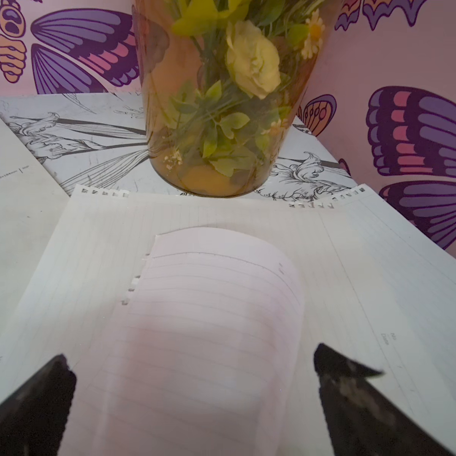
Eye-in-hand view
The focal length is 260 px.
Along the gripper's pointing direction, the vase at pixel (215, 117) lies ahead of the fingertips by 6.1 inches.
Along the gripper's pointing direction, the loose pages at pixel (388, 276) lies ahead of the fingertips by 4.5 inches.
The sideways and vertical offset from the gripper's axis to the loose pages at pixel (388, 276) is 6.4 inches to the right and 1.8 inches down.
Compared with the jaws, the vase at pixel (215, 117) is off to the right.
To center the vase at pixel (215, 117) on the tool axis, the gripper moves 0.6 inches to the right and 2.7 inches up.
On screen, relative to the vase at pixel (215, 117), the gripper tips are lower.
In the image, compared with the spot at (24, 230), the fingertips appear lower.
